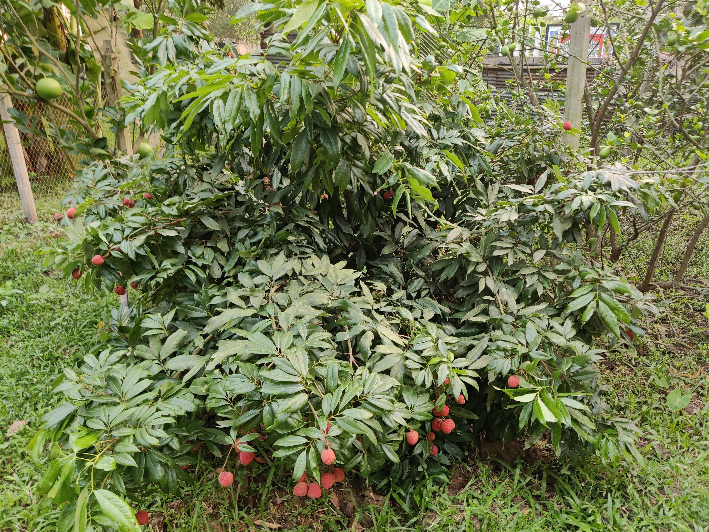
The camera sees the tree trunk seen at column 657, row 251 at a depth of 2.61 m.
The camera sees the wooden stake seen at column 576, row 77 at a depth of 2.25 m.
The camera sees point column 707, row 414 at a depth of 2.34 m.
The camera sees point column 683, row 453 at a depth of 2.17 m.
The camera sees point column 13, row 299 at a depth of 3.03 m.
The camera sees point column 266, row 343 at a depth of 1.47 m.
